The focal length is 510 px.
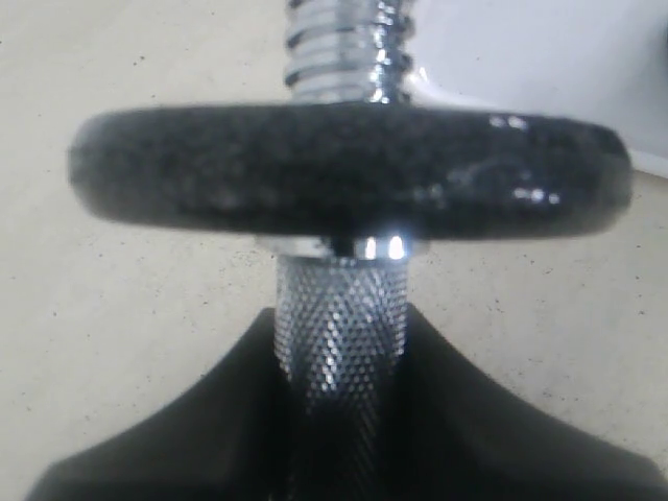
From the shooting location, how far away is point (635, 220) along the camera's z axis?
0.742 feet

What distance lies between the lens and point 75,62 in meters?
0.329

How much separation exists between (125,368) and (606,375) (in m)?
0.200

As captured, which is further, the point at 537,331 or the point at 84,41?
the point at 84,41

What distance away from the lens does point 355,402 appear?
0.302 ft

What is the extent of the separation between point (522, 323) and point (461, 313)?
0.024 meters

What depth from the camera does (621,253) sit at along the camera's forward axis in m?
0.221

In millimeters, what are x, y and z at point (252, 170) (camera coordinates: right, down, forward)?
(-10, -7, 65)

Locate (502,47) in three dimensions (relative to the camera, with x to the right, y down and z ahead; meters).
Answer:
(0.093, -0.098, 0.282)

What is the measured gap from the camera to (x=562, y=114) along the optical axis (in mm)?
257

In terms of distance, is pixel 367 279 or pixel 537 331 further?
pixel 537 331

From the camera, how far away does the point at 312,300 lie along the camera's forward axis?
9.1 centimetres

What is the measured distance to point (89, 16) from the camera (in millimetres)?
347

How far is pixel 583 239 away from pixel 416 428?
0.170 meters

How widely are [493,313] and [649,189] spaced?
9.2cm

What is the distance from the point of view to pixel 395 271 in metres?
0.093

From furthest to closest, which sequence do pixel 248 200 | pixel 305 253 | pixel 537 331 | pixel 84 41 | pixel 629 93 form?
pixel 84 41 → pixel 629 93 → pixel 537 331 → pixel 305 253 → pixel 248 200

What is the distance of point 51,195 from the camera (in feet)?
0.924

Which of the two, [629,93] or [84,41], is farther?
[84,41]

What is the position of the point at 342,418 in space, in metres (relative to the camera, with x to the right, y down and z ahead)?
(0.002, 0.034, 0.092)

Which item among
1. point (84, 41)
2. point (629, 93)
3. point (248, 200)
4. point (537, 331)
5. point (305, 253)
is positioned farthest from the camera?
point (84, 41)

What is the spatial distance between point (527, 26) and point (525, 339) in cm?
17.6

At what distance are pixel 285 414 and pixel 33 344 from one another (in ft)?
0.646
